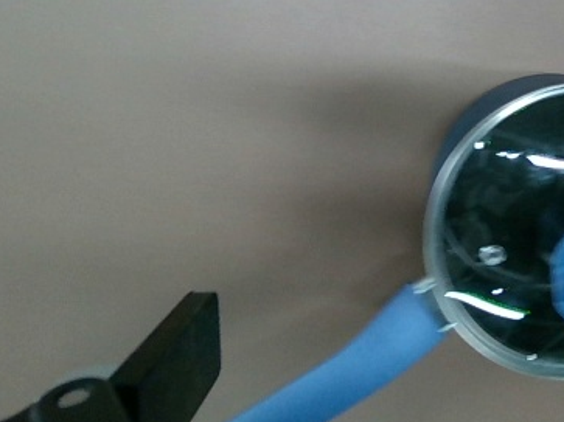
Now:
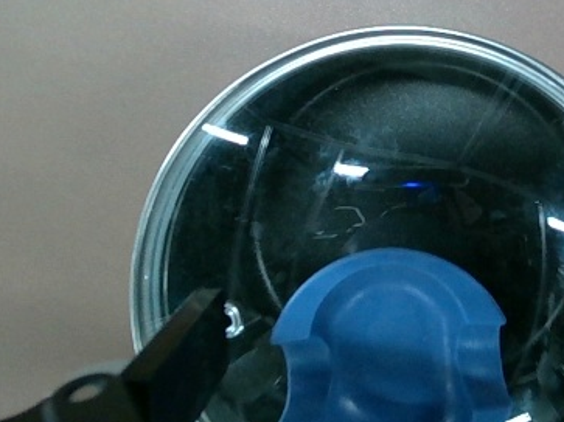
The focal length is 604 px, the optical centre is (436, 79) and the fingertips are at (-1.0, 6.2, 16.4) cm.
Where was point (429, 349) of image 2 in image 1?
out of view
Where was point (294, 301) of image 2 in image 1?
[562, 241]
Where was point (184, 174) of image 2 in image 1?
[459, 169]
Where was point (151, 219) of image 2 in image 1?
[441, 197]
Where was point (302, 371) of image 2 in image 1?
out of view
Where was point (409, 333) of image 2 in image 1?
out of view
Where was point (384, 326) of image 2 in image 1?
out of view
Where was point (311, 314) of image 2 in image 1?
out of view
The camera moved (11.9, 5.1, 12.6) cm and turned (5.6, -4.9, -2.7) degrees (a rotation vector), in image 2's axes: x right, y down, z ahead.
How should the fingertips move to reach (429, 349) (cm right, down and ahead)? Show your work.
Same point in image 1: out of view, so can't triangulate
Depth by eye ≈ 15.2 cm
Right of the camera = (x - centre x) × depth / focal length = (429 - 436) × 15.2 / 604 = -0.2 cm
Down from the camera = (y - centre y) × depth / focal length = (349 - 79) × 15.2 / 604 = 6.8 cm
Offset = (right, down, depth) - fingertips = (-0.2, 6.8, 15.2) - (-1.0, 6.2, 16.4) = (0.8, 0.6, -1.2) cm
Is that point where the fingertips would close? yes
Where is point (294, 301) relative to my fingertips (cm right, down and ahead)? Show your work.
Same point in image 1: (562, 241)
Lens distortion: small
Without the rotation = (562, 241) rotated by (-5.6, 4.9, 2.7) degrees = (612, 318)
Disparity in x = 612 - 294 = 318 px
Pixels from centre = 612 - 436 = 176 px
Depth = (focal length × move right - pixels from centre × move ahead) / disparity = (604 × 11.9 - 176 × 12.6) / 318 = (7187.6 - 2217.6) / 318 = 4970 / 318 = 15.6 cm
Right of the camera = (x - centre x) × depth / focal length = (294 - 436) × 15.6 / 604 = -3.7 cm
Down from the camera = (y - centre y) × depth / focal length = (301 - 79) × 15.6 / 604 = 5.7 cm
Offset = (right, down, depth) - fingertips = (-3.7, 5.7, 15.6) - (-1.0, 6.2, 16.4) = (-2.7, -0.5, -0.8) cm
Is that point where the fingertips would close? maybe
